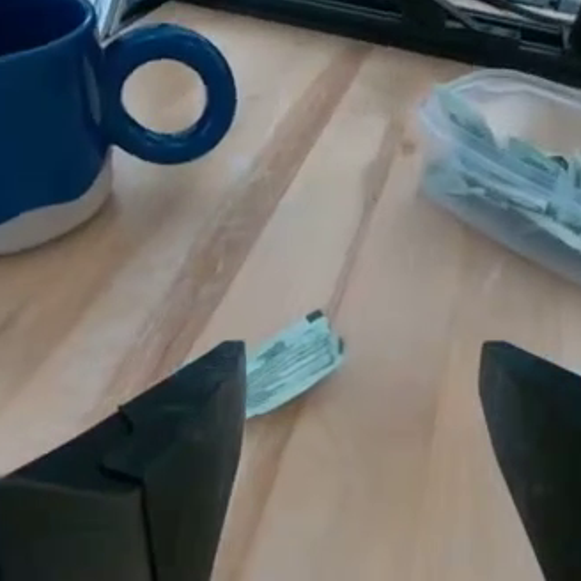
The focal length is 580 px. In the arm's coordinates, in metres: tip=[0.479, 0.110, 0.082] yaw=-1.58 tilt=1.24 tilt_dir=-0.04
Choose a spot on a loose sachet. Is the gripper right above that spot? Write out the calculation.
Loose sachet: pixel (289, 364)
Where the gripper would land: (312, 562)
Offset right in the picture ≈ -0.010 m
Offset up in the picture ≈ 0.065 m
Picture right, in the arm's axes = (cos(yaw), sin(yaw)) = (cos(-1.58), sin(-1.58)) = (-0.009, -1.000)
Picture up, in the arm's axes = (-sin(yaw), cos(yaw)) = (1.000, -0.009)
Move = offset right · picture right + offset up · picture up = -0.010 · (-0.009, -1.000) + 0.065 · (1.000, -0.009) = (0.065, 0.009) m
New position = tip + move = (0.479, 0.110) + (0.065, 0.009) = (0.544, 0.119) m
Length of the move = √(0.065² + 0.009²) = 0.066 m
Lined up (within 0.02 m)? 0.066 ≥ 0.02, so no
